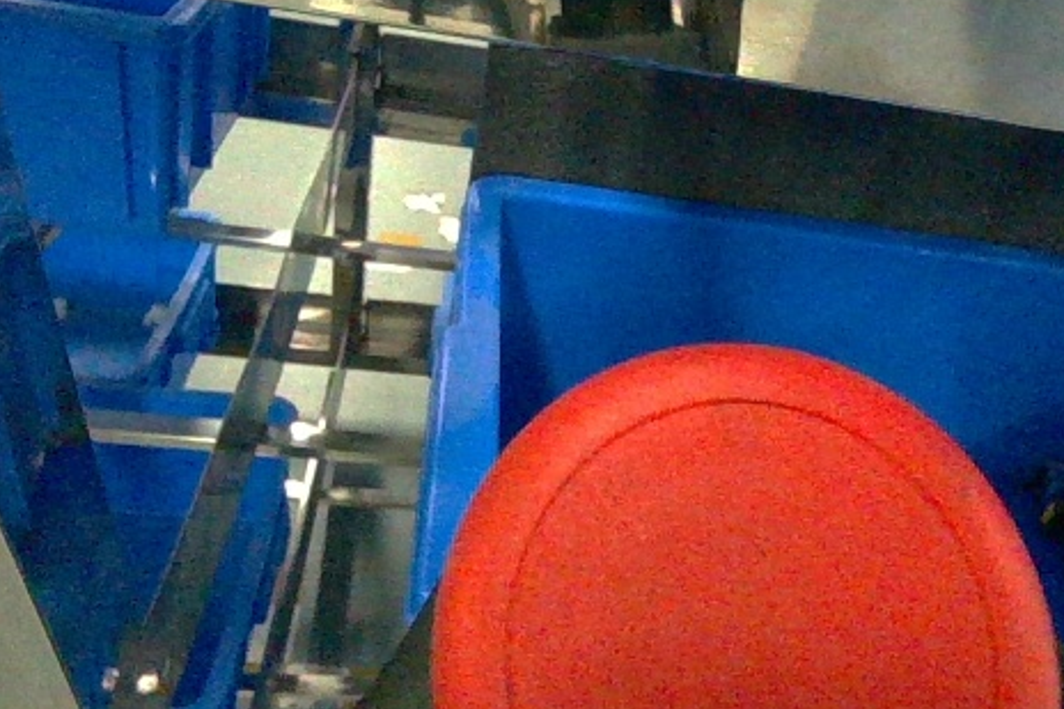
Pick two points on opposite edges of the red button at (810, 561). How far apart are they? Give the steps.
Physical size ≈ 3.9 cm
Edges: (448, 561), (1030, 561)
Apparent size = 1030 − 448 = 582 px
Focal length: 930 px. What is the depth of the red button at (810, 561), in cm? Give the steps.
Depth = focal length × physical size / apparent size = 930 × 3.9 / 582 = 6.2 cm
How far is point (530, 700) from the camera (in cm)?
6.1
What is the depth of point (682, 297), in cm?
48.2
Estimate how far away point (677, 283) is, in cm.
47.8
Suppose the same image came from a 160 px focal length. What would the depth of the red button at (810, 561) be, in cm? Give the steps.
Depth = focal length × physical size / apparent size = 160 × 3.9 / 582 = 1.1 cm
